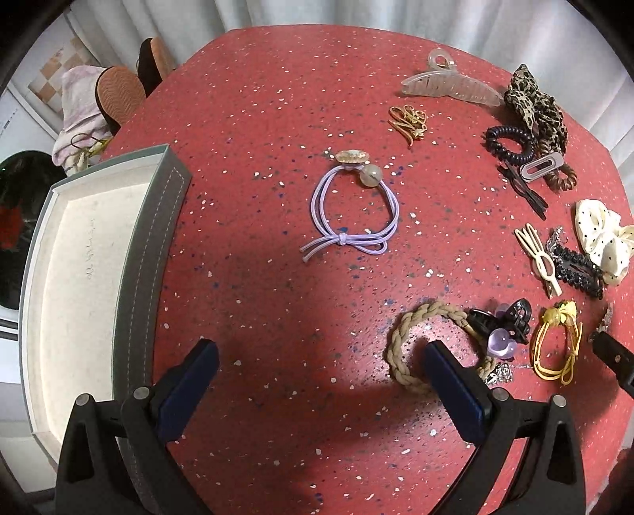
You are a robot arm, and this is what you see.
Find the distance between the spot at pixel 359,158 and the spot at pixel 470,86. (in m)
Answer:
~0.157 m
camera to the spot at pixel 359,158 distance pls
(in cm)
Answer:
~12.6 cm
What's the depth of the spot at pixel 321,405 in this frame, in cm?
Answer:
~10.9 cm
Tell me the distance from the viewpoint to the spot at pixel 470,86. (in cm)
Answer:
~14.3 cm
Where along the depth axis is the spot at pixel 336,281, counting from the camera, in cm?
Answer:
~12.5 cm
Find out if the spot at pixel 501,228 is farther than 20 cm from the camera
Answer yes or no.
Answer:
No
